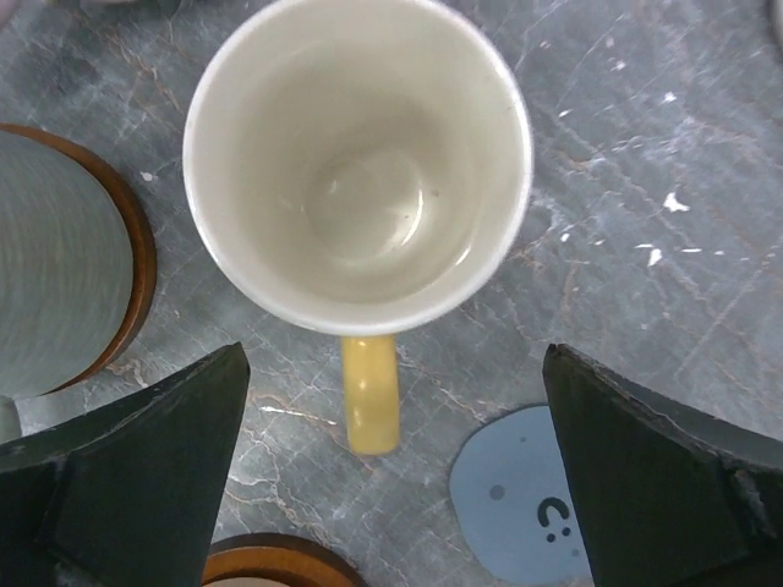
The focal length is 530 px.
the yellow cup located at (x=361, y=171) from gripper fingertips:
97 mm
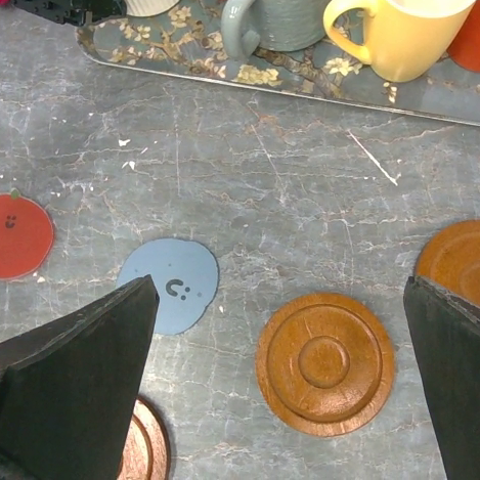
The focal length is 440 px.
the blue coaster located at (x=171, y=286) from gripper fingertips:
246 mm
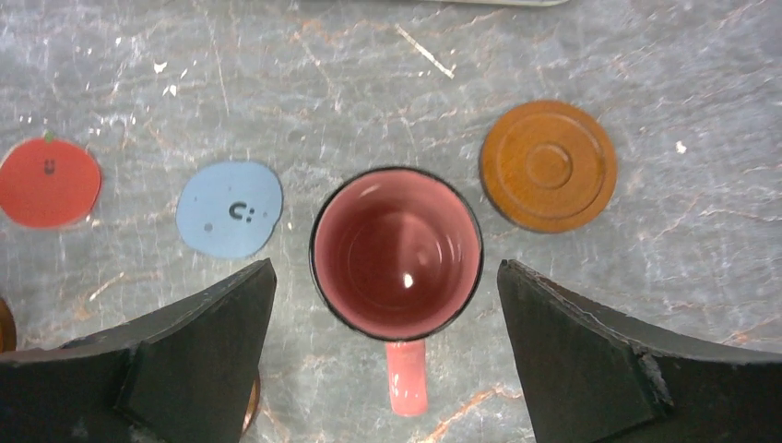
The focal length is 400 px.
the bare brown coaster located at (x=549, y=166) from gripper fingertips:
225 mm
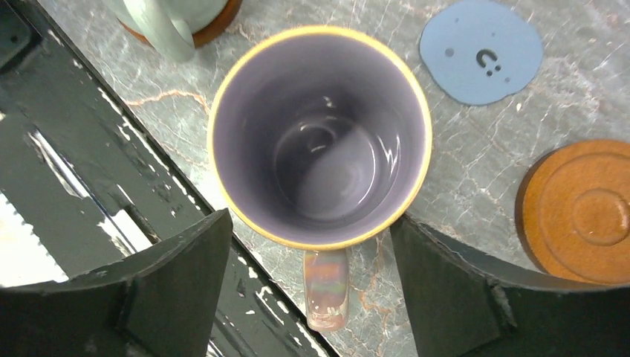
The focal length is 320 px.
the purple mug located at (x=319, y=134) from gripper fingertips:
61 mm
